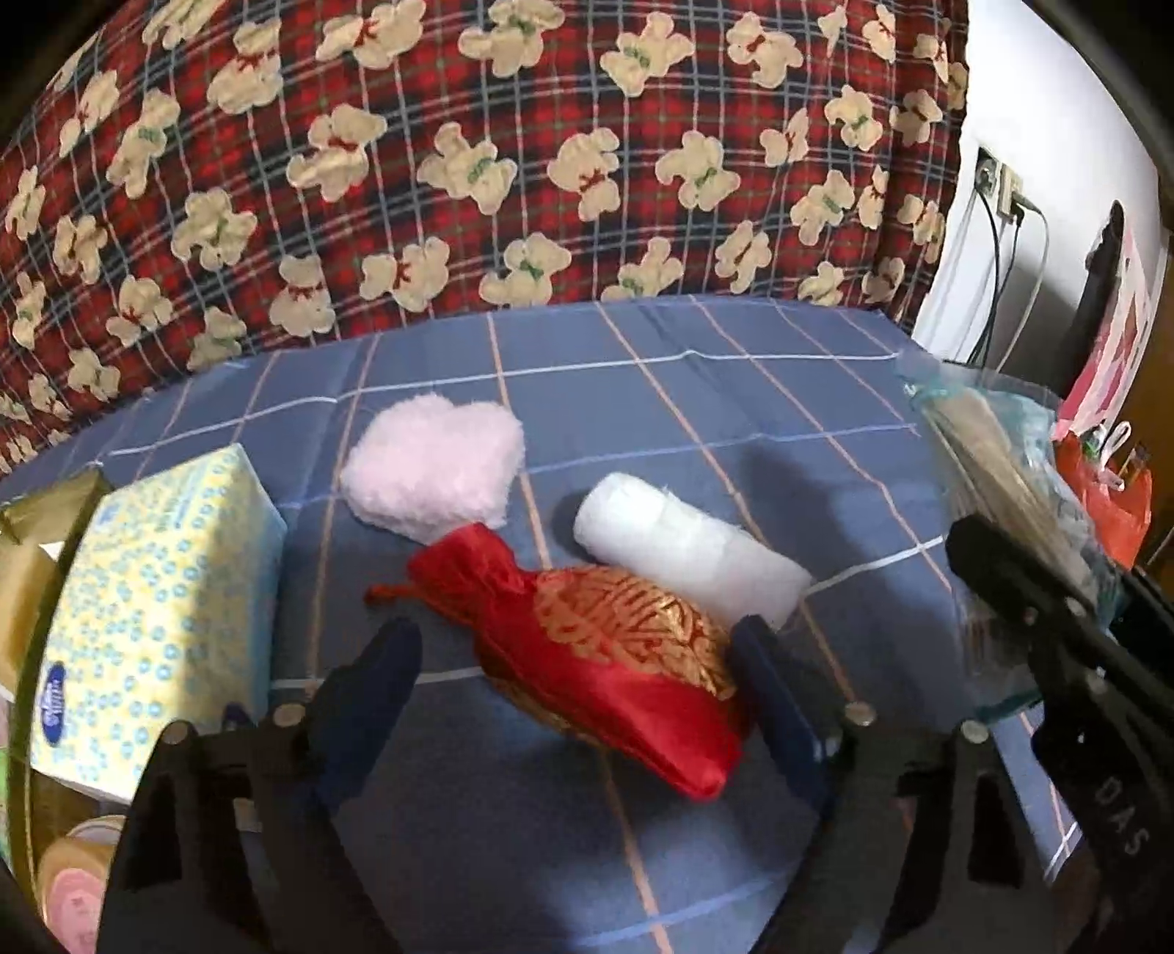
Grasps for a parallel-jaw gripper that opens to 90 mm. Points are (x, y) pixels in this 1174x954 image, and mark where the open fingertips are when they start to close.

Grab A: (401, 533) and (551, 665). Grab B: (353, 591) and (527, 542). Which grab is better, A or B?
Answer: B

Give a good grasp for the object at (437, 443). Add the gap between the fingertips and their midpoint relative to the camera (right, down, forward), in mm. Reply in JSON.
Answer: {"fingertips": [[385, 624], [544, 561]], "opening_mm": 60, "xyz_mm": [-37, 31, 149]}

